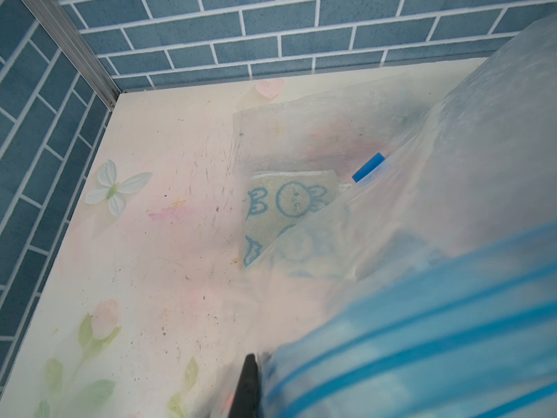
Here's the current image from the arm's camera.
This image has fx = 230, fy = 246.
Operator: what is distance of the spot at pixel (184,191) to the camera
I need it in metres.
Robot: I'd say 0.348 m.
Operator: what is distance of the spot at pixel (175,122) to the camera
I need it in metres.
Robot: I'd say 0.413 m.
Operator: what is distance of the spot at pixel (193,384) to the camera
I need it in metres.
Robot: I'd say 0.238 m.
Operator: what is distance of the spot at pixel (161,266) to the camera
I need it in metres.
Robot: I'd say 0.298 m.
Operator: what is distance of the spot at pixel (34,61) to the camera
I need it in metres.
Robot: I'd say 0.356 m.
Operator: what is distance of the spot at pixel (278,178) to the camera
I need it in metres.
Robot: I'd say 0.320 m.
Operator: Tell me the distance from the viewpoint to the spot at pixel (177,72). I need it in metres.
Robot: The depth is 0.465 m.
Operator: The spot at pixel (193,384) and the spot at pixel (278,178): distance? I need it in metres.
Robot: Best guess: 0.249 m.
